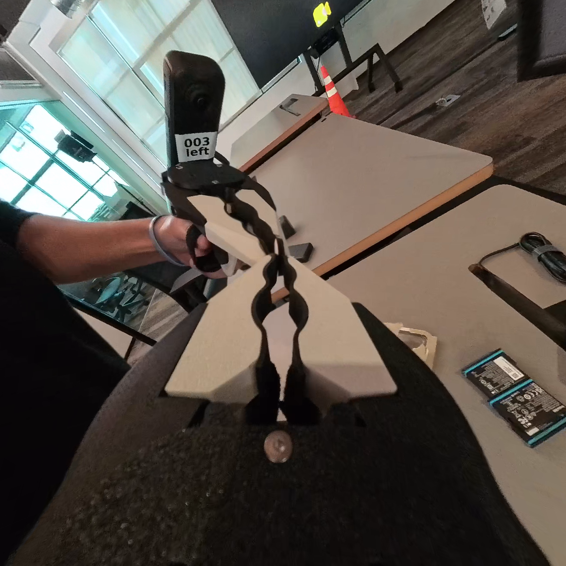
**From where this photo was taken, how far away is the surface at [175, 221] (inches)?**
About 10.6 in

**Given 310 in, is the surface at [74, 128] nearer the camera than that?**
Yes

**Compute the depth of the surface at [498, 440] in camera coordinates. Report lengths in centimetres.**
About 28.5 cm

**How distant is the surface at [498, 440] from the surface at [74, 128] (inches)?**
About 221.8 in

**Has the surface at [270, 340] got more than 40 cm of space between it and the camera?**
Yes

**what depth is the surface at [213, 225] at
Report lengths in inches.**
About 7.0 in

